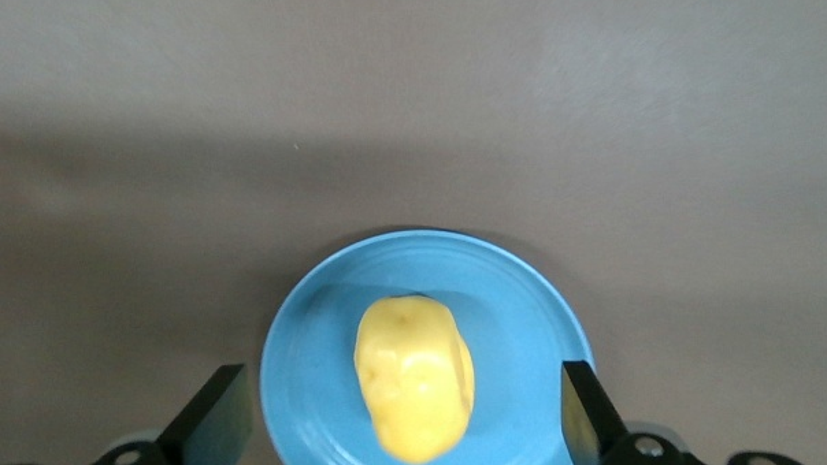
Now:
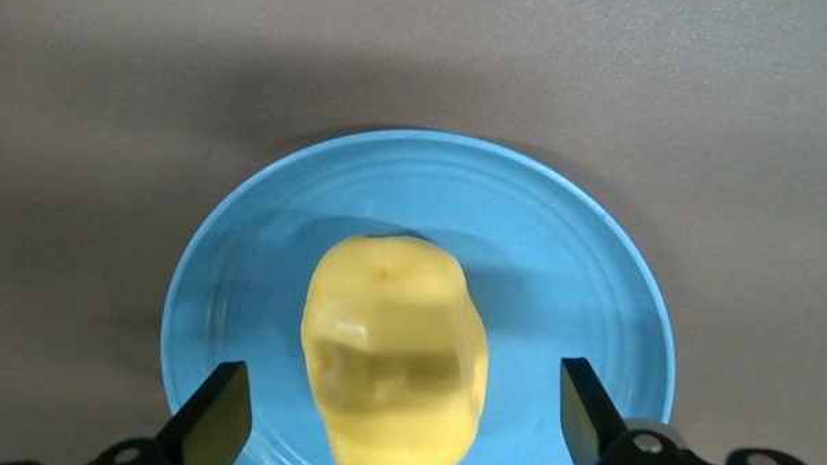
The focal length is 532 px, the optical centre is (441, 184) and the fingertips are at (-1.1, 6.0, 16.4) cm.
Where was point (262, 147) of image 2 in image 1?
[322, 244]
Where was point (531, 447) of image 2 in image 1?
[510, 440]
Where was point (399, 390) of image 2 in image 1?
[417, 391]
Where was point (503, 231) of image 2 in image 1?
[478, 289]
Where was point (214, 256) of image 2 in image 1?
[294, 317]
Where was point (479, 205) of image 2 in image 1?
[462, 273]
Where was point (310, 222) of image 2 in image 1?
[354, 290]
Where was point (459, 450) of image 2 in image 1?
[457, 432]
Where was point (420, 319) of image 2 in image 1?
[428, 347]
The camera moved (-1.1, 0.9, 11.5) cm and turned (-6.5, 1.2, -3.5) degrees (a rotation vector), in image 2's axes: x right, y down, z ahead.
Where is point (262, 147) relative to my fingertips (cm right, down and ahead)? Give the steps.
Match in image 1: (322, 244)
Lens distortion: small
With the camera's turn undone = (322, 244) rotated by (6.5, -1.2, 3.5) degrees = (309, 176)
Disparity in x = 309 - 262 = 47 px
Pixels from centre = 309 - 441 = -132 px
Depth = (focal length * move right - pixels from centre * move ahead) / disparity = (532 * (-1.1) - (-132) * 11.5) / 47 = (-585.2 - (-1518)) / 47 = 932.8 / 47 = 19.8 cm
Right of the camera = (x - centre x) * depth / focal length = (262 - 441) * 19.8 / 532 = -6.7 cm
Down from the camera = (y - centre y) * depth / focal length = (147 - 184) * 19.8 / 532 = -1.4 cm
Offset = (right, down, depth) - fingertips = (-6.7, -1.4, 19.8) - (-1.1, 6.0, 16.4) = (-5.6, -7.4, 3.4) cm
Between the fingers? no
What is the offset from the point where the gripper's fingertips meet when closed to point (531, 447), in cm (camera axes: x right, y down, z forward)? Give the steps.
Match in image 1: (510, 440)
Lens distortion: small
With the camera's turn undone = (510, 440) rotated by (6.5, -1.2, 3.5) degrees = (483, 372)
Disparity in y = 372 - 447 = -75 px
Pixels from centre = 372 - 184 = 188 px
Depth = (focal length * move down - pixels from centre * move ahead) / disparity = (532 * 0.9 - 188 * 11.5) / (-75) = (478.8 - 2162) / (-75) = -1683.2 / (-75) = 22.4 cm
Right of the camera = (x - centre x) * depth / focal length = (531 - 441) * 22.4 / 532 = 3.8 cm
Down from the camera = (y - centre y) * depth / focal length = (447 - 184) * 22.4 / 532 = 11.1 cm
Offset = (right, down, depth) - fingertips = (3.8, 11.1, 22.4) - (-1.1, 6.0, 16.4) = (4.9, 5.1, 6.0) cm
Between the fingers? no
